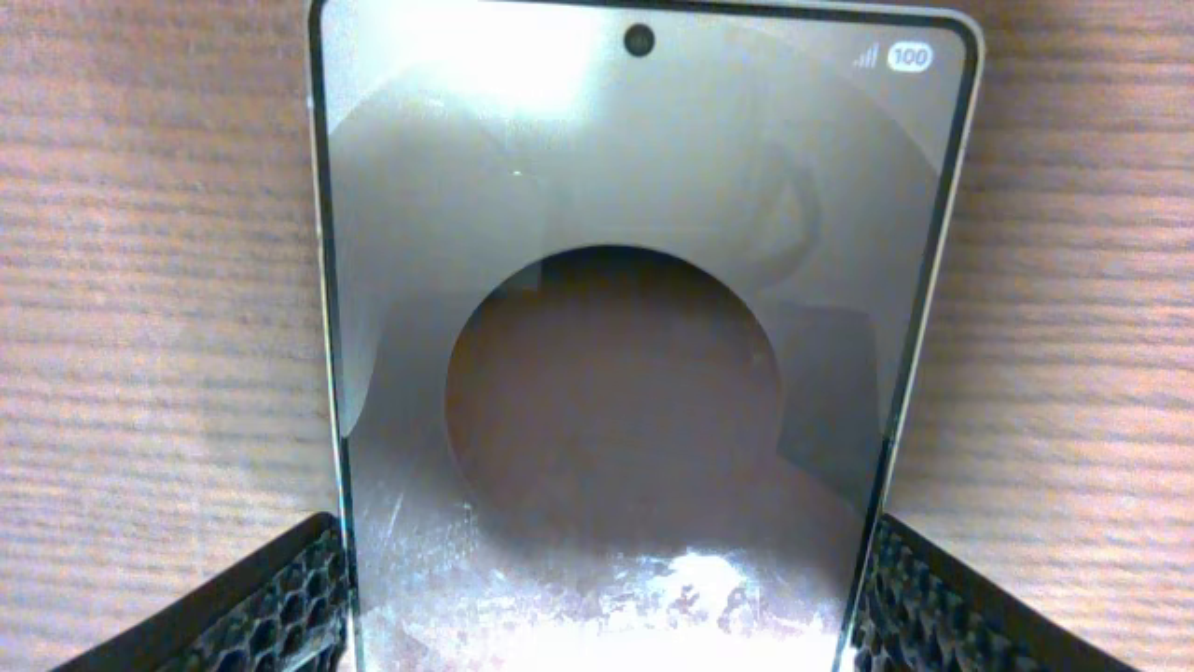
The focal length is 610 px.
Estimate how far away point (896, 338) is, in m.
0.09
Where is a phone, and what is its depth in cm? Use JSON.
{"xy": [640, 180], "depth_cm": 7.9}
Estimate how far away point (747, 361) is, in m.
0.09
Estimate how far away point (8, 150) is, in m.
0.09
